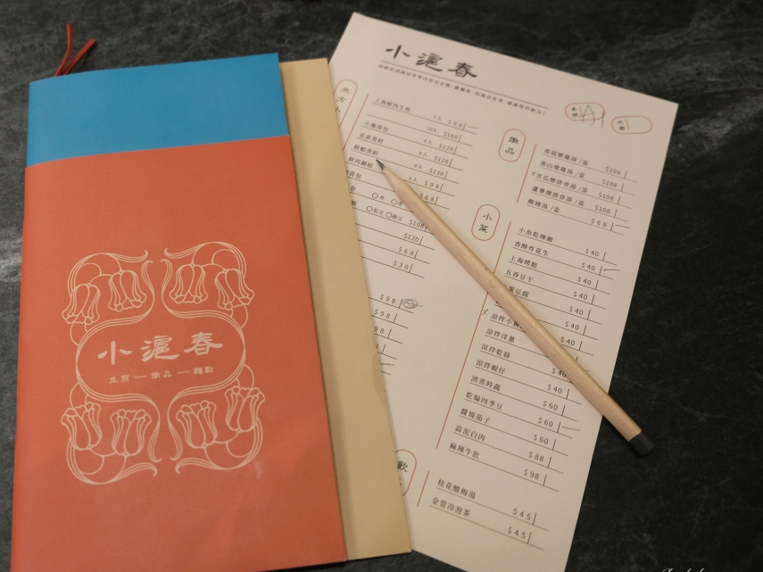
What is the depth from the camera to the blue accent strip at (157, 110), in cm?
35.8
